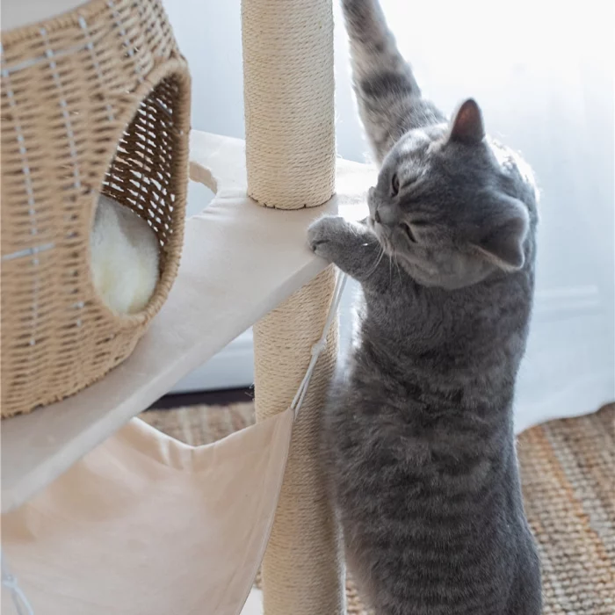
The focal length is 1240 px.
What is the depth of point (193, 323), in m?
1.054
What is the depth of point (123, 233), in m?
1.003
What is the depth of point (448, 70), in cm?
156.8
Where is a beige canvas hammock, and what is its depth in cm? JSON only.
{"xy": [157, 519], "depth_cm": 122.8}
